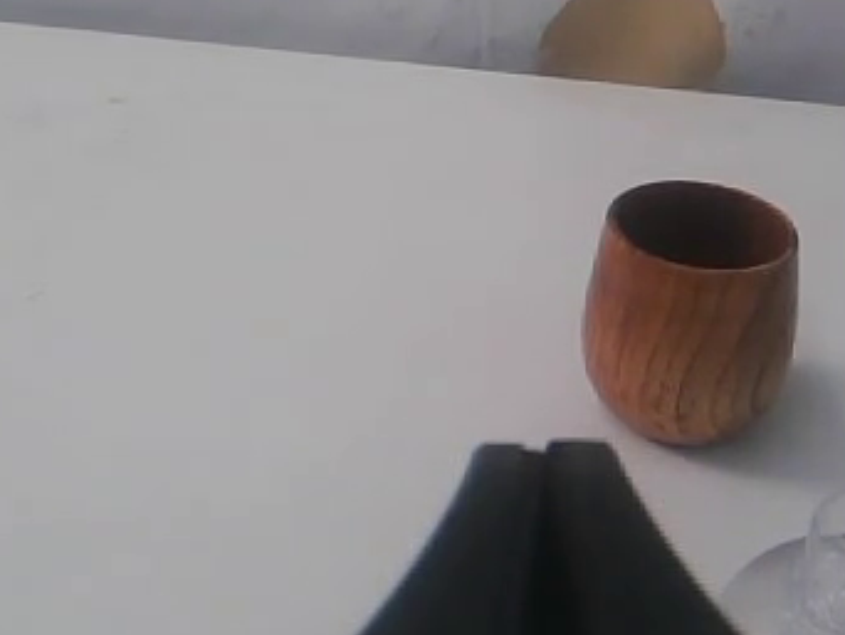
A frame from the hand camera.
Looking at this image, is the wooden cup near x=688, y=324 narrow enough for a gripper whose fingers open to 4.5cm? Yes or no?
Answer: No.
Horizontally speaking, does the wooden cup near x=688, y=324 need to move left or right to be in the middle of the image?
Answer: left
